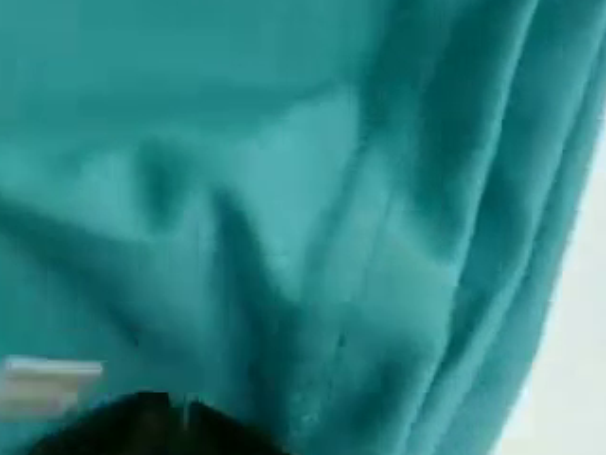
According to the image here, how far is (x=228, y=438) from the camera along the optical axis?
121 mm

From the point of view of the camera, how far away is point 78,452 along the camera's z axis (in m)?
0.11

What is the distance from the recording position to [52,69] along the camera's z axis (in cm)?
13.7

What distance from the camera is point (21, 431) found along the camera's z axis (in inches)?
5.31
